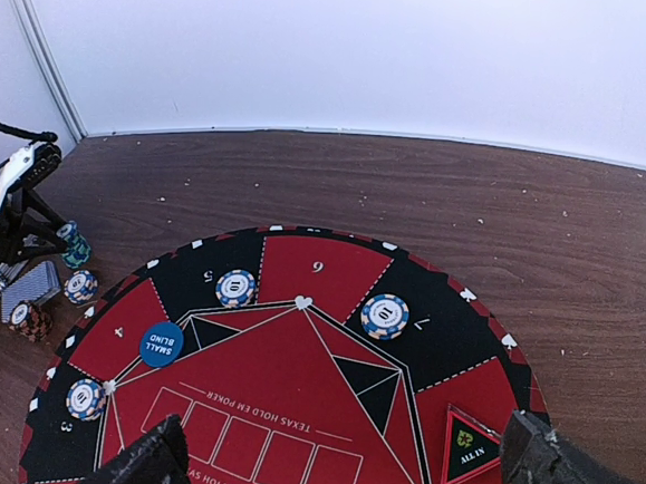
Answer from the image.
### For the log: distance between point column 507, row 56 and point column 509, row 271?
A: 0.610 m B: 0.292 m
B

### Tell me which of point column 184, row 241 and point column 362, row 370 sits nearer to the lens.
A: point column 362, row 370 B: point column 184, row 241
A

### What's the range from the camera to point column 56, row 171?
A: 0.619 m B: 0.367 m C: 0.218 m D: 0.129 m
A

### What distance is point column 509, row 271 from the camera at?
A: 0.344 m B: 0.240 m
A

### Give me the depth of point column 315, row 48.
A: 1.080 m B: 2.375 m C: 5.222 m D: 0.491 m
D

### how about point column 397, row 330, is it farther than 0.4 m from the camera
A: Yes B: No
B

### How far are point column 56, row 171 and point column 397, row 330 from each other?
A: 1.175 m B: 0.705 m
B

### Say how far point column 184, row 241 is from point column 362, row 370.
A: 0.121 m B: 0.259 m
B

